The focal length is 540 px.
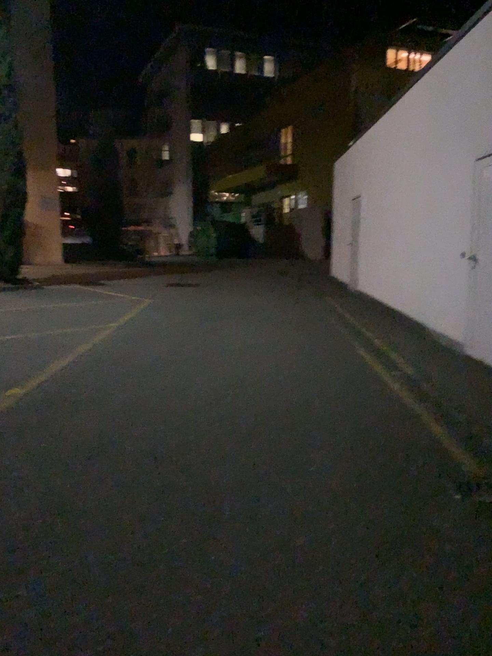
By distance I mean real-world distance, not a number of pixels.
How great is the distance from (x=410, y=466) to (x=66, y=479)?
2035 mm

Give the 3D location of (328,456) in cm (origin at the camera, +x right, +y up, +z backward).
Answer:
(53, -86, -344)

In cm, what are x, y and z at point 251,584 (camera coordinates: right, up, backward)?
(2, -106, -217)

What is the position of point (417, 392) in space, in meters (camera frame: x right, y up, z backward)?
(1.50, -0.62, -4.70)

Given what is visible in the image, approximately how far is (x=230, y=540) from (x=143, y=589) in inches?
18.8

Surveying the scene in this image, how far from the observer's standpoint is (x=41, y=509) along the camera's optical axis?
2688 millimetres

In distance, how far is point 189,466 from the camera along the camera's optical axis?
3.20m

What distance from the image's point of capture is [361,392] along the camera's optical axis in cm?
475

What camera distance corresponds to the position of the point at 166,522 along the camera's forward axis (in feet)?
8.48

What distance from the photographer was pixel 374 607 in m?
2.05

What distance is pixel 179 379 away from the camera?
4.98 meters

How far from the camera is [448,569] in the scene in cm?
229

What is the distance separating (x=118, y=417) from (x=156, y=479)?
1.06 m

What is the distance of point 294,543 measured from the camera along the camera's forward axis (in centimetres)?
246

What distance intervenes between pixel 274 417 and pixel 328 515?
1.39 m

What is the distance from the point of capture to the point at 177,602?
205cm

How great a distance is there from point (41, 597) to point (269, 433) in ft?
6.49
